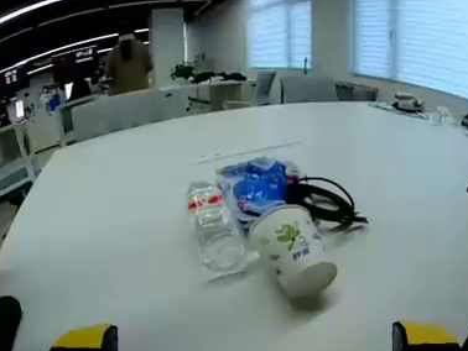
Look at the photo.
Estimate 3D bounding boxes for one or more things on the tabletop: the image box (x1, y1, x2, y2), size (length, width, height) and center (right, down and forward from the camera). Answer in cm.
white paper cup: [249, 205, 337, 298], [8.0, 5.9, 6.2], [5.5, 8.3, 24.2] cm

